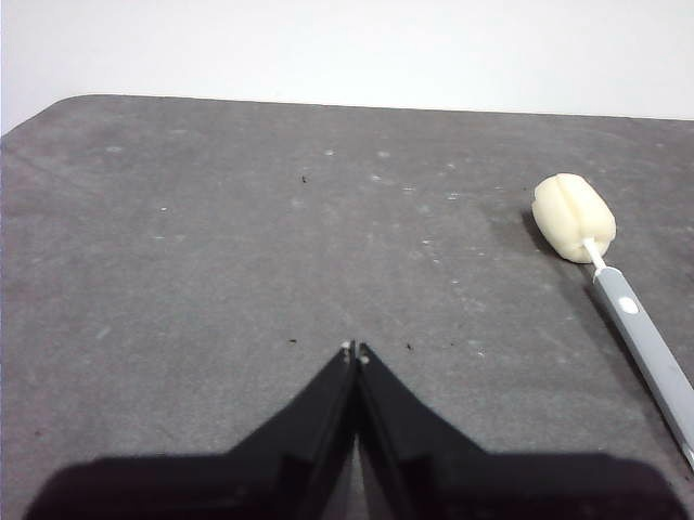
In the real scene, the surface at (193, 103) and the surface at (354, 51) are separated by 23.4 cm, point to point.
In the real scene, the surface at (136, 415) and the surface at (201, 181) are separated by 28.2 cm, point to point.
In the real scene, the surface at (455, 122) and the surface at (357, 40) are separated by 17.6 cm, point to point.
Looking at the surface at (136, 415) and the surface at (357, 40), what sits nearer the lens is the surface at (136, 415).
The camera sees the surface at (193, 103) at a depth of 68.7 cm.
